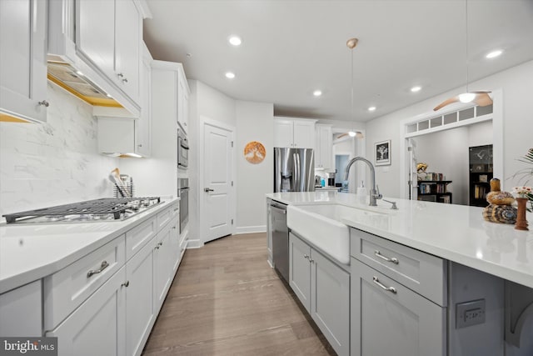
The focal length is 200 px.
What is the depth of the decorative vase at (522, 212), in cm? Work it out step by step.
Endpoints: (521, 197), (521, 230)
Actual span ≈ 12.2 cm
Span in pixels = 230 - 197 = 33 px
Depth = focal length * actual span / span in pixels = 200 * 12.2 / 33 = 73.9 cm
